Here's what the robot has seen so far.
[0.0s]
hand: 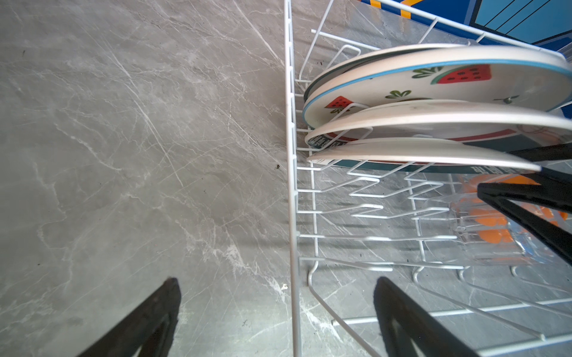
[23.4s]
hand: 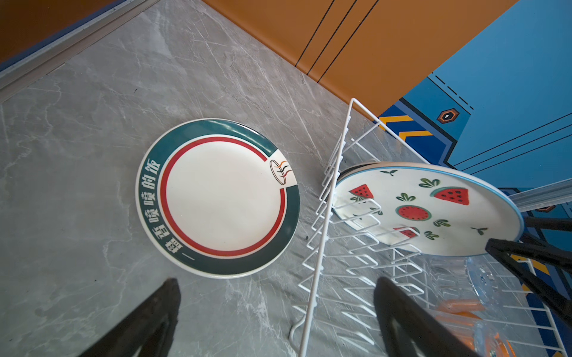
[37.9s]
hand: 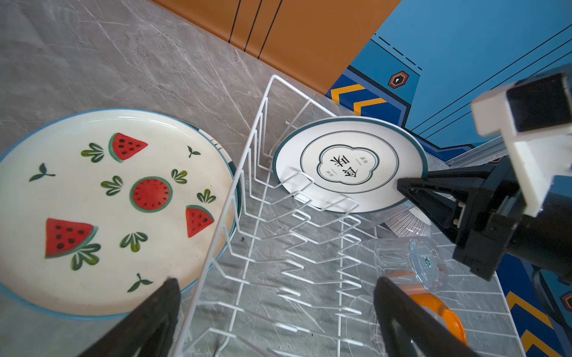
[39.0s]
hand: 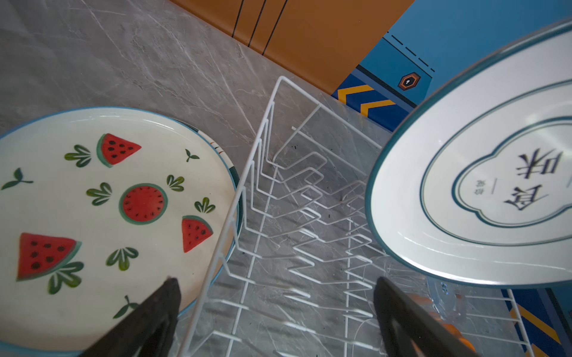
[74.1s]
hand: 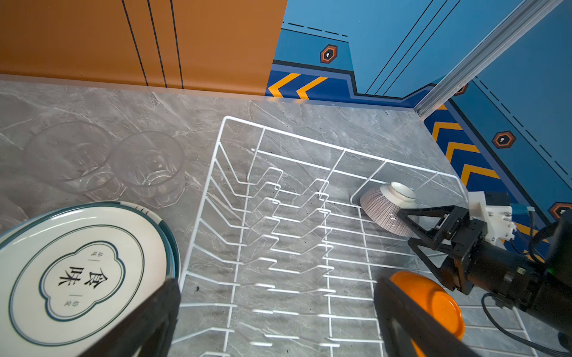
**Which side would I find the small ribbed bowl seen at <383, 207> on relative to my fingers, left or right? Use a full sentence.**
Relative to the end effector, the small ribbed bowl seen at <383, 207> falls on the right.

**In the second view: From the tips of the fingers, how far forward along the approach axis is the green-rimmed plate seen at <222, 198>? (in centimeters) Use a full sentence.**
The forward distance from the fingertips along the approach axis to the green-rimmed plate seen at <222, 198> is 16 centimeters.

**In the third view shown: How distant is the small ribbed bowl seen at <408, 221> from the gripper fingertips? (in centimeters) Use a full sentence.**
From the end effector fingertips to the small ribbed bowl seen at <408, 221> it is 35 centimeters.

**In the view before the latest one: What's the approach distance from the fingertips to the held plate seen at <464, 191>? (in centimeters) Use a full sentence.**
Projected onto the approach axis, the distance from the fingertips to the held plate seen at <464, 191> comes to 6 centimeters.

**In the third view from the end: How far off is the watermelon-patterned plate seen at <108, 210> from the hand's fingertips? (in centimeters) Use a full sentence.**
Measured at the fingertips, my distance to the watermelon-patterned plate seen at <108, 210> is 19 centimeters.

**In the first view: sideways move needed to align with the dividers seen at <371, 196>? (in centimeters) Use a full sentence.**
The lateral shift required before the jaws line up with the dividers seen at <371, 196> is 14 centimeters to the right.

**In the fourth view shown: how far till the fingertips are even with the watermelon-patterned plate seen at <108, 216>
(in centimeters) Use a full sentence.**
The watermelon-patterned plate seen at <108, 216> lies ahead of the gripper tips, along the gripper axis, by 8 centimeters.

